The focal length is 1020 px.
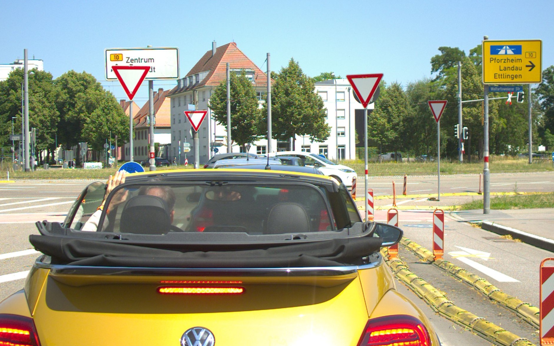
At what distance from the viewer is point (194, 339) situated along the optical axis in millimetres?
3358

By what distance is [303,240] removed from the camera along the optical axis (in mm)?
4593

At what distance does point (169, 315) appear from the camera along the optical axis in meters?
3.41

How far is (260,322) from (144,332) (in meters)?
0.38

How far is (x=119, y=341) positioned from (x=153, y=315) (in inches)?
5.8

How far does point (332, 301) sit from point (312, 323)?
0.11 m

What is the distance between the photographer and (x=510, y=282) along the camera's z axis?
12.5 m

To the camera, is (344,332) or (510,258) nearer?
(344,332)

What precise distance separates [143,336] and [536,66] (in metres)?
23.5

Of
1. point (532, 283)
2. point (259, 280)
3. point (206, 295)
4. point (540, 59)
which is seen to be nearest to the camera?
point (206, 295)

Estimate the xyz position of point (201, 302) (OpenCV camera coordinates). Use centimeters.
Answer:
(-26, 44, 348)

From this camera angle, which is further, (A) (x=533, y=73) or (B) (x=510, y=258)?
(A) (x=533, y=73)

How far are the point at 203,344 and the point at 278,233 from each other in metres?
1.33

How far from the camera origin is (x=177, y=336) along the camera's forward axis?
3.36 meters

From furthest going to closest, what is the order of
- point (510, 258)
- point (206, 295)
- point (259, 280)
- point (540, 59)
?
point (540, 59)
point (510, 258)
point (259, 280)
point (206, 295)

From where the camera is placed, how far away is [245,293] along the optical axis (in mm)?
3316

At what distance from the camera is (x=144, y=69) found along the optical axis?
69.7ft

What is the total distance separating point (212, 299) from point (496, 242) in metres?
15.7

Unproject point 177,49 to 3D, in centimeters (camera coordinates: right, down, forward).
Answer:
(-251, -309, 2547)

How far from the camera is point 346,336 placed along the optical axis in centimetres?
343

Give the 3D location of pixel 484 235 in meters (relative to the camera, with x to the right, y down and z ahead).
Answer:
(4.06, 1.22, 19.93)

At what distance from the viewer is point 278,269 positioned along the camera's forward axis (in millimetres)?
3640

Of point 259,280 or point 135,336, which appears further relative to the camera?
point 259,280
